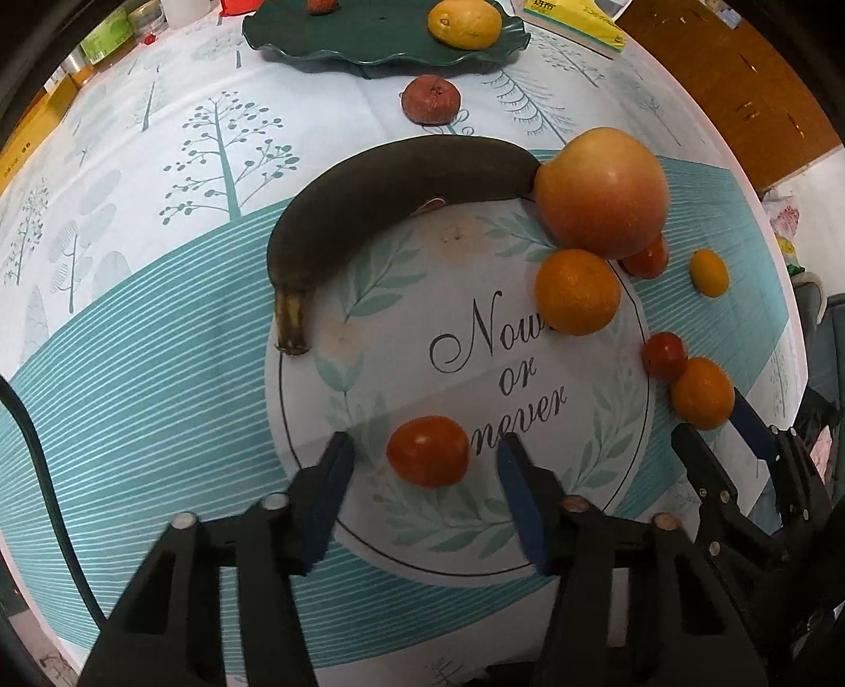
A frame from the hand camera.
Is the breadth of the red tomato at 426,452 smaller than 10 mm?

no

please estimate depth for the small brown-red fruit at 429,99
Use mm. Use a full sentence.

Relative to the camera, the small brown-red fruit at 429,99 sits at a depth of 130 mm.

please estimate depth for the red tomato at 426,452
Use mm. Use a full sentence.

The red tomato at 426,452 lies at roughly 110 mm from the camera.

